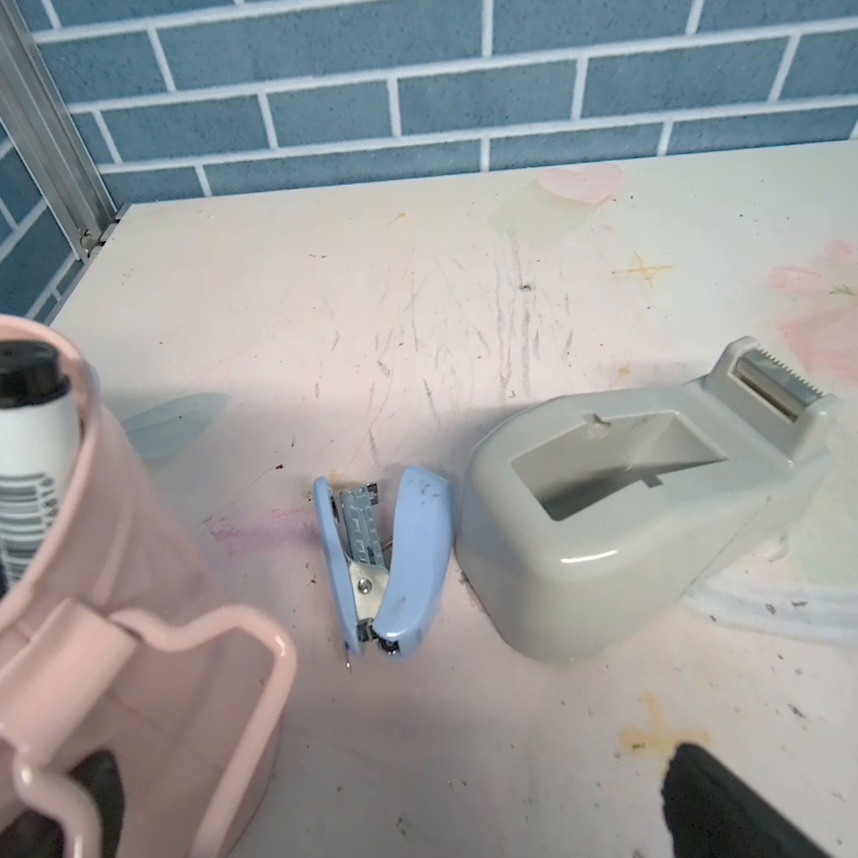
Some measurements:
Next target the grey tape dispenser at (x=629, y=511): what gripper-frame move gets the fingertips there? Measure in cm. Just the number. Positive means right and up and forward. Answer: 6.3, 0.7, 6.0
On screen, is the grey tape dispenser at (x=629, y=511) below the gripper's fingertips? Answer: no
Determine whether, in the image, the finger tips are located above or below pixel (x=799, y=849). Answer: above
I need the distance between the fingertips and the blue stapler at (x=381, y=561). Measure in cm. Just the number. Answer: 8.0
